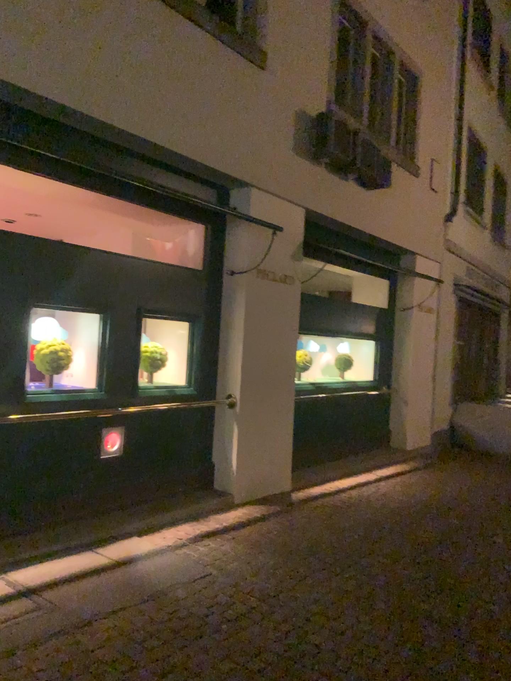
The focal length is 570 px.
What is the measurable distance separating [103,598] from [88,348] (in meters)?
2.05

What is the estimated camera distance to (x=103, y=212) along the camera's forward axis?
4.79m

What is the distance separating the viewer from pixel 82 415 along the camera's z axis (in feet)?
14.5

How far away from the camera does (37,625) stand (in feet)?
9.67

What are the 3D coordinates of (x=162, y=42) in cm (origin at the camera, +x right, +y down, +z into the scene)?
(-74, -233, 455)

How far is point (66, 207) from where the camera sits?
14.5ft

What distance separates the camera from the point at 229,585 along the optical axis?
3.70 meters

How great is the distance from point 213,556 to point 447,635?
1.66m

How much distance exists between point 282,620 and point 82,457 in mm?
2041

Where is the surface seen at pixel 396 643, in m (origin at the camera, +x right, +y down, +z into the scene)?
(0.79, 1.72, 3.15)

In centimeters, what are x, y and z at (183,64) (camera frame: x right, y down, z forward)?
(-59, -225, 474)

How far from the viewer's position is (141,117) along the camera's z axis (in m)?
4.38

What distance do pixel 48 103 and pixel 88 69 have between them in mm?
452

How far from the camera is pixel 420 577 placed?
4133 millimetres

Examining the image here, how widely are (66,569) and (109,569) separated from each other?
0.27 metres

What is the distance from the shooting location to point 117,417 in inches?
186

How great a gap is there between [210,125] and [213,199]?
744 mm

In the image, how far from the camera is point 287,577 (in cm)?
392
